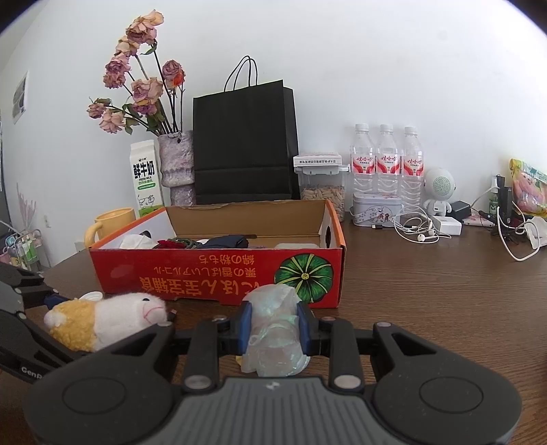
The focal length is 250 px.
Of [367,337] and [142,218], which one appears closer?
[367,337]

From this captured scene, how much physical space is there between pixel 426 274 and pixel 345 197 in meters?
0.323

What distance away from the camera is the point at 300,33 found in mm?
503

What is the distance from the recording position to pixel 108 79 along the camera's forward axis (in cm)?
48.3

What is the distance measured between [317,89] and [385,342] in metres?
0.658

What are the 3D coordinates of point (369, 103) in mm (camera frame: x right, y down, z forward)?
(241, -364, 536)

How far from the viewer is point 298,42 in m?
0.516

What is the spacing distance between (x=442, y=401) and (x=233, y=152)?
2.014ft

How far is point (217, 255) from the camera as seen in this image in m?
0.255

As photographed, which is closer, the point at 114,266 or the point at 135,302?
the point at 135,302

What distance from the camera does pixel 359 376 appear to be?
5.8cm

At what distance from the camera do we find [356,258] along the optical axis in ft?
1.250

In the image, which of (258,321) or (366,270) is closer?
(258,321)

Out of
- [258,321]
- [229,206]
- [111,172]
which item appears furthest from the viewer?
[111,172]

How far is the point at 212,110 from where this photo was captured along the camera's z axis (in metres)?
0.557

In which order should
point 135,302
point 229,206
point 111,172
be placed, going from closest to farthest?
point 135,302 < point 229,206 < point 111,172

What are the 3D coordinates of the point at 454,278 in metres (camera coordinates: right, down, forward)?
(0.259, 0.044, 0.296)

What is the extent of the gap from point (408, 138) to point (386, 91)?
136 millimetres

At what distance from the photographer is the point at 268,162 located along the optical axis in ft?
1.830

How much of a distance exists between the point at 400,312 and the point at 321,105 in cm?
54.3

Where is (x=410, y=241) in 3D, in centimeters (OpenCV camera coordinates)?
(25.6, -1.2, 42.9)

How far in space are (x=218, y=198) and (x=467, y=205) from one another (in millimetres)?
649

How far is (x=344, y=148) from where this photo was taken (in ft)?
1.969
